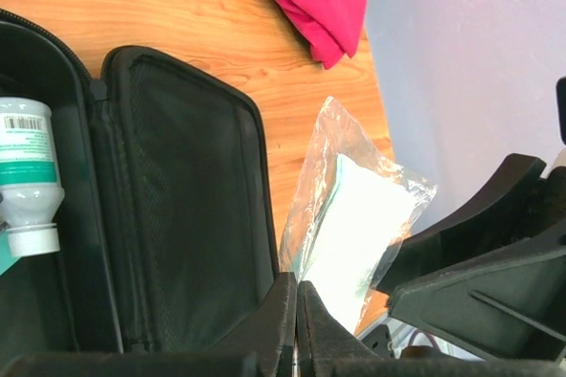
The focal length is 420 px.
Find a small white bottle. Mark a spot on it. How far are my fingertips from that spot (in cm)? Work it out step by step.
Where the fingertips would meet: at (294, 285), depth: about 14.9 cm
Small white bottle: at (11, 119), depth: about 25.5 cm
Forward = object depth - fingertip depth = 25.5 - 14.9 = 10.6 cm
Right of the fingertips: about -17.7 cm
Down from the fingertips: about -9.0 cm
Straight-line distance = sqrt(forward^2 + right^2 + down^2) = sqrt(10.6^2 + (-17.7)^2 + (-9.0)^2) = 22.5 cm
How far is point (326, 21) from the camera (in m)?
0.503
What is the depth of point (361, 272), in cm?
17.2
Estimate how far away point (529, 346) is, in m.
0.190
